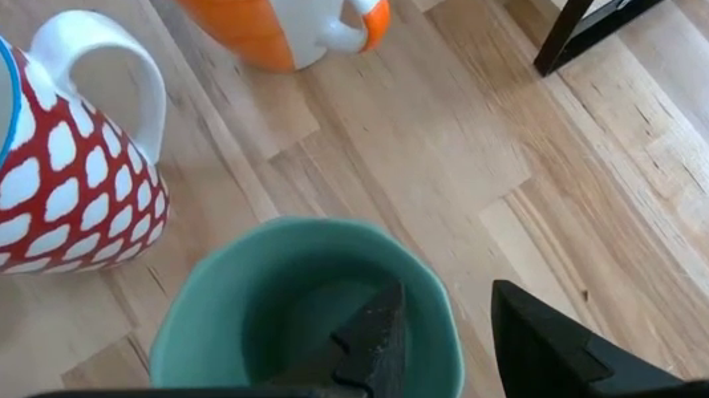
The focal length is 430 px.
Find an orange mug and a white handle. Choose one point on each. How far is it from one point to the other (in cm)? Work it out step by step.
Orange mug: at (275, 23), depth ≈ 18.6 cm
White handle: at (80, 31), depth ≈ 14.5 cm
Gap across the image ≈ 5.8 cm
Depth gap = 18.6 − 14.5 = 4.1 cm
Total distance = √(gap across the image² + depth gap²) = √(5.8² + 4.1²) = 7.1 cm
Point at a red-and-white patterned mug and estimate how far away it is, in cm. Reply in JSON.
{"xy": [72, 185], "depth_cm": 14.9}
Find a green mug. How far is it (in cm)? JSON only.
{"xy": [280, 285], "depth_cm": 17.8}
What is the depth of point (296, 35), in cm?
20.3
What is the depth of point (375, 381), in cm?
6.1
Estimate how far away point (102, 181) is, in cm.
16.3
